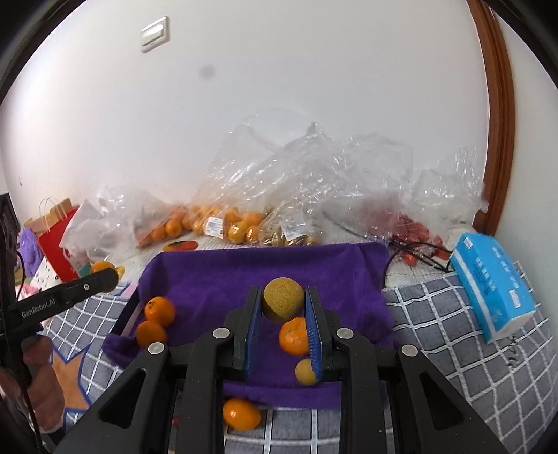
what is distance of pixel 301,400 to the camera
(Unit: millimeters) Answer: 147 mm
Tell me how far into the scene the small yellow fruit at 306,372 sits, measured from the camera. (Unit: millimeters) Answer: 169 mm
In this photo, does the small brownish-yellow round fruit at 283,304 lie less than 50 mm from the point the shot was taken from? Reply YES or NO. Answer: NO
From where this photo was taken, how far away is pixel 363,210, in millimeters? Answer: 300 mm
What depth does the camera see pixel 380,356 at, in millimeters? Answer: 68 mm
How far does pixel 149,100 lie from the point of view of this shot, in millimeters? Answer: 365 mm
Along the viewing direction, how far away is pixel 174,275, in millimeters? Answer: 321 mm
